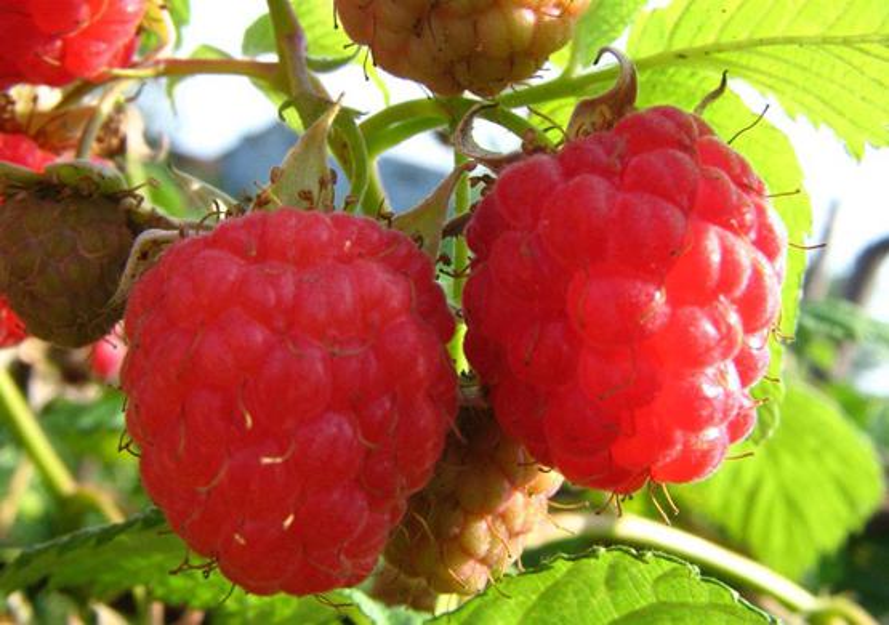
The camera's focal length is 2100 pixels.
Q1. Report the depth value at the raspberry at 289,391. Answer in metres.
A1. 0.124m

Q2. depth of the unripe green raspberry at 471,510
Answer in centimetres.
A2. 14.5cm

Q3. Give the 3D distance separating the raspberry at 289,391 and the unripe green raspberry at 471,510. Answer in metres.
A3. 0.026m

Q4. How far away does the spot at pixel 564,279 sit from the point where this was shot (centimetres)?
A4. 12.9cm

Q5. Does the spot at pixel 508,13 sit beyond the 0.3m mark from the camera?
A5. no

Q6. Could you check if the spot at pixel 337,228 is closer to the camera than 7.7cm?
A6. no

